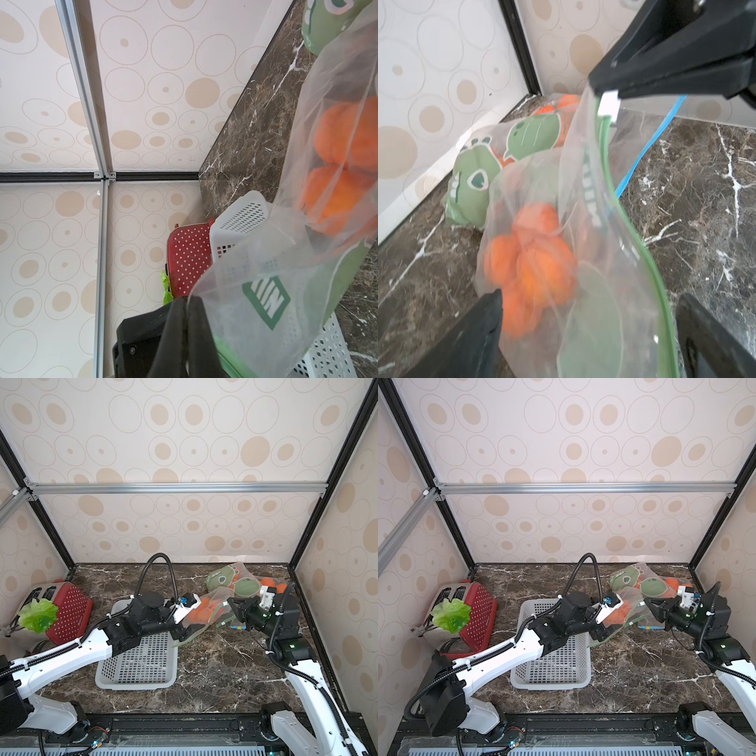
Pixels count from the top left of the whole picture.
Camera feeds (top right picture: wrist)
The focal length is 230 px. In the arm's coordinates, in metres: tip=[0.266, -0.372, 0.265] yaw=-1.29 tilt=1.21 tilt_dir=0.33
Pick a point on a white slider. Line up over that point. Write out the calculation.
White slider: pixel (609, 101)
Where the gripper would land: (615, 362)
Offset right in the image ~ 0.017 m, after correcting for the viewing angle (in raw pixels, the point is left of the landing spot)
Offset up in the image ~ 0.086 m
Image right, in the arm's axes = (cos(yaw), sin(yaw)) = (cos(-1.29), sin(-1.29)) = (0.277, -0.961)
Image up, in the arm's axes = (-sin(yaw), cos(yaw)) = (0.961, 0.277)
Move = offset right * image right + offset up * image up = 0.017 * (0.277, -0.961) + 0.086 * (0.961, 0.277) = (0.087, 0.007) m
New position = tip + move = (0.266, -0.372) + (0.087, 0.007) = (0.353, -0.365) m
Distance to move = sqrt(0.087**2 + 0.007**2) = 0.087 m
Lined up before moving (within 0.02 m)? 0.087 >= 0.02, so no
